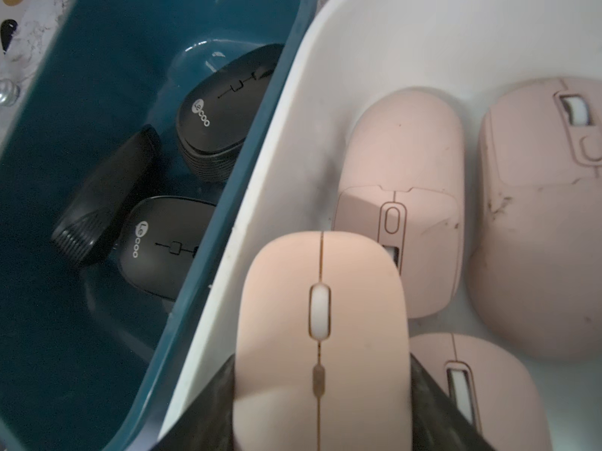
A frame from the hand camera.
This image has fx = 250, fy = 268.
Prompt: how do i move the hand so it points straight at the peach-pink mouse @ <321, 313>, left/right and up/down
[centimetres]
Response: Left: 0.1 cm / up: 3.0 cm.

